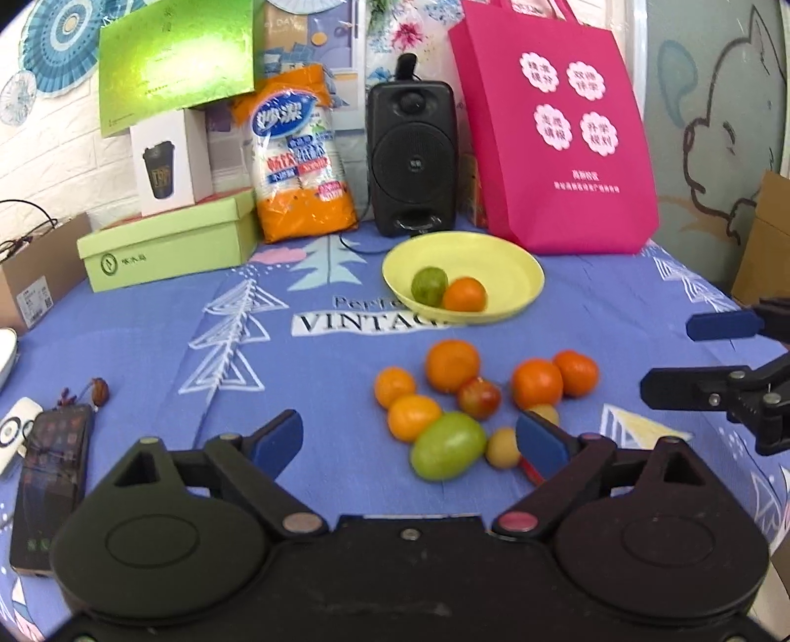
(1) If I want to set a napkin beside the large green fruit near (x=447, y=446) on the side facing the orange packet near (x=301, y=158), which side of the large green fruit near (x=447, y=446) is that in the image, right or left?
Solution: Left.
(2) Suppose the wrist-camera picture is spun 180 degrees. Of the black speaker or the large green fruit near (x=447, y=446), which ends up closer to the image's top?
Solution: The large green fruit.
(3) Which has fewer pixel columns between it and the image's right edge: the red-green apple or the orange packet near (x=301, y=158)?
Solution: The red-green apple.
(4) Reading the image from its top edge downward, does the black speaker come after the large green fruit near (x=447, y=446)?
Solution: No.
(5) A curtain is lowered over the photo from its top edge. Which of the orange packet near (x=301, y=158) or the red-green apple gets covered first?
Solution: The orange packet.
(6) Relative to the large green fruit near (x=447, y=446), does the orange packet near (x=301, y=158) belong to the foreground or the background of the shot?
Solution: The background.
